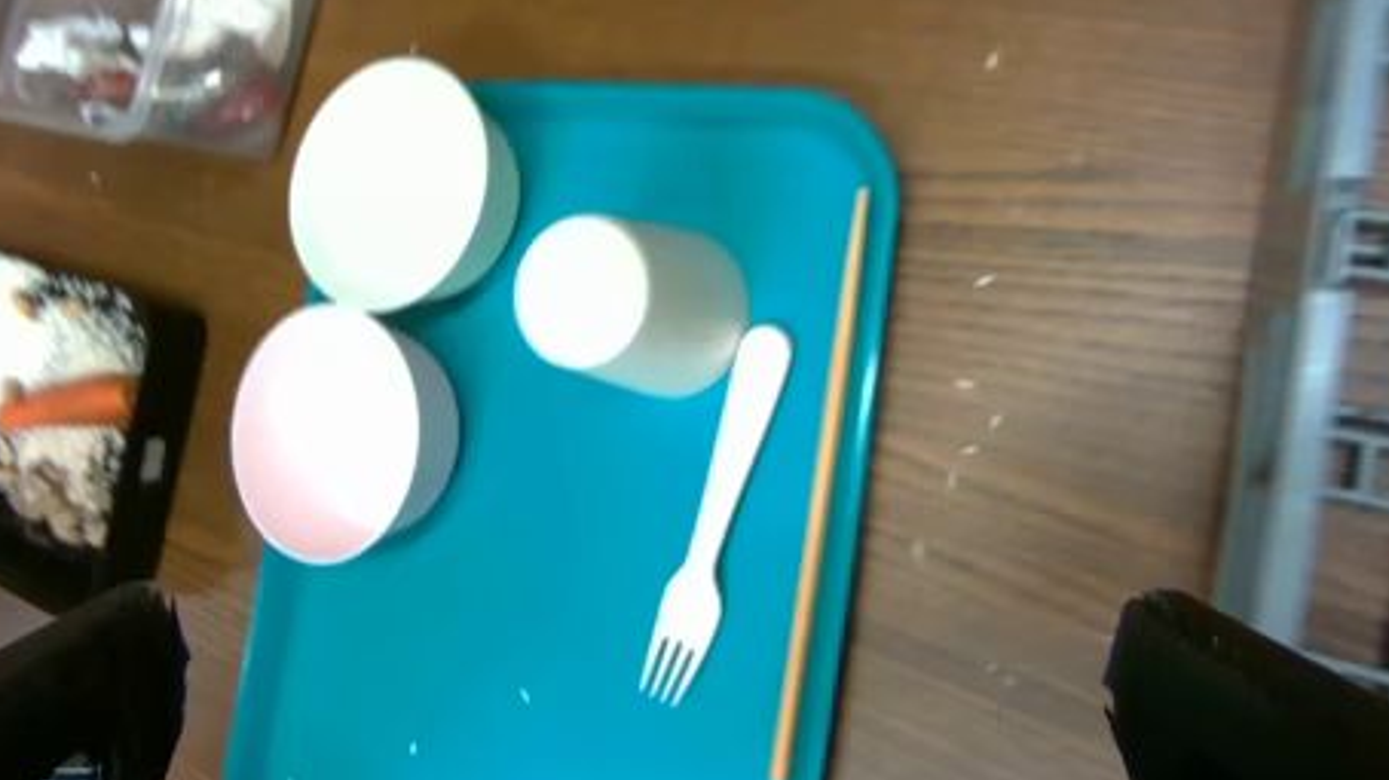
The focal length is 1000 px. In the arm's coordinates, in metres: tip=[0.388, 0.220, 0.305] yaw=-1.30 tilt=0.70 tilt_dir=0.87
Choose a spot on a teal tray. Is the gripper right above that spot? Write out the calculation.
Teal tray: at (448, 711)
Spot straight below the gripper: (1004, 473)
Offset right in the image ≈ -0.251 m
Offset up in the image ≈ -0.118 m
Image right, in the arm's axes = (cos(yaw), sin(yaw)) = (cos(-1.30), sin(-1.30)) = (0.267, -0.964)
Image up, in the arm's axes = (-sin(yaw), cos(yaw)) = (0.964, 0.267)
Move = offset right · image right + offset up · image up = -0.251 · (0.267, -0.964) + (-0.118) · (0.964, 0.267) = (-0.181, 0.210) m
New position = tip + move = (0.388, 0.220) + (-0.181, 0.210) = (0.207, 0.430) m
Distance to move = √((-0.181)² + 0.210²) = 0.277 m
Lined up (within 0.02 m)? 0.277 ≥ 0.02, so no
